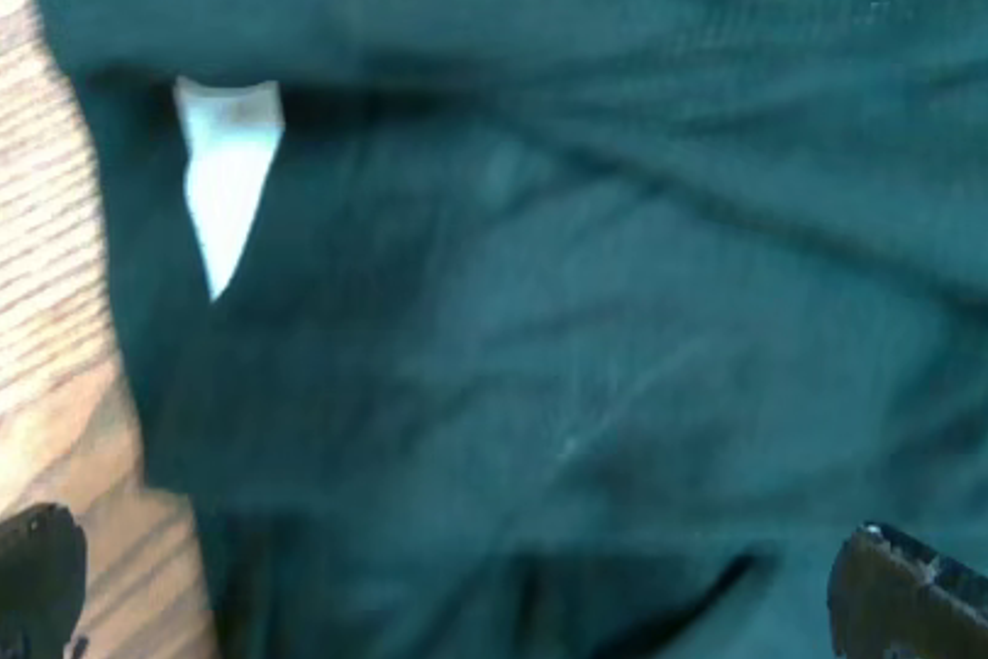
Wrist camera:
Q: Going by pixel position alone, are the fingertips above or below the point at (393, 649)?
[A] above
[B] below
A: [A] above
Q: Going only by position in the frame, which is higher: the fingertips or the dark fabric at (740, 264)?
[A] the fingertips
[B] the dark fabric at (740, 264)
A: [B] the dark fabric at (740, 264)
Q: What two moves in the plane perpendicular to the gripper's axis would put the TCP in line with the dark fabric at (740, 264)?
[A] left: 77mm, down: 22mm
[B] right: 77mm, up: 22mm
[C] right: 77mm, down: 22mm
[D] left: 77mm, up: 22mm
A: [C] right: 77mm, down: 22mm
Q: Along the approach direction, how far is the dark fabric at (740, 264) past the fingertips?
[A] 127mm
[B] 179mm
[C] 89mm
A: [A] 127mm
